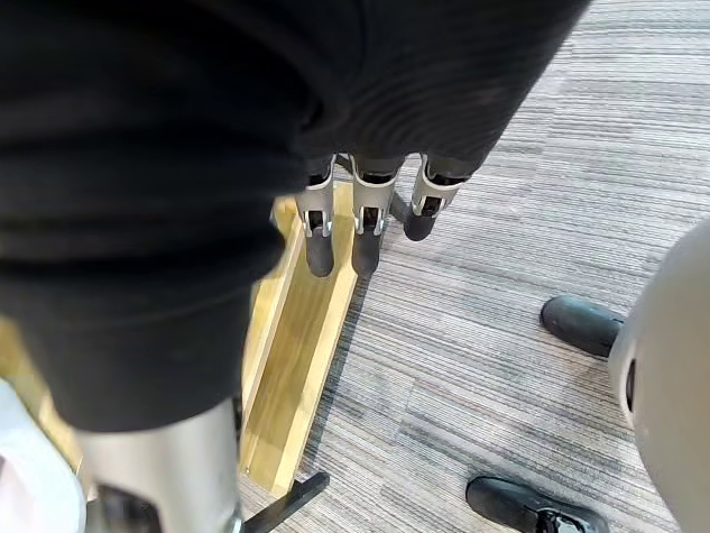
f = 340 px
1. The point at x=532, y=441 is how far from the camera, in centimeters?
50.1 cm
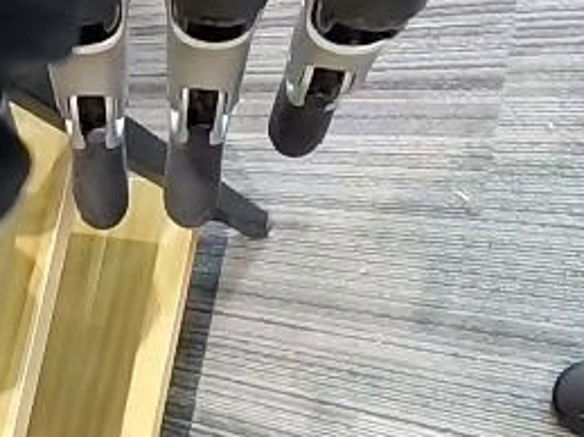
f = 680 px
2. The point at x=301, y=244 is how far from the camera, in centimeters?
64.4 cm
